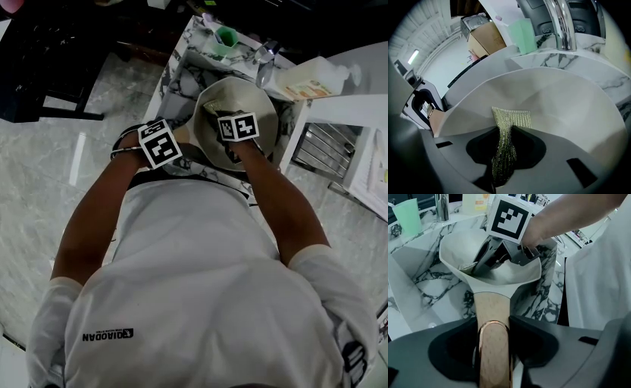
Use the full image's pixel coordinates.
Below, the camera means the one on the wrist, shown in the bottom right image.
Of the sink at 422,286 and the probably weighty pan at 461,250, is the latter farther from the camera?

Yes.

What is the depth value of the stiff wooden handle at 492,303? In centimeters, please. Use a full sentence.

Measured from the camera, the stiff wooden handle at 492,303 is 11.0 centimeters away.

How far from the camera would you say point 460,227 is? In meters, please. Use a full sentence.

From where the picture was taken, point 460,227 is about 0.218 meters away.

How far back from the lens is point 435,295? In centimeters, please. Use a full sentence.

Looking through the camera, point 435,295 is about 19.9 centimeters away.

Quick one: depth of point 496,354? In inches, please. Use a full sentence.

Point 496,354 is at a depth of 2.8 inches.

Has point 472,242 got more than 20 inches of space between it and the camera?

No.

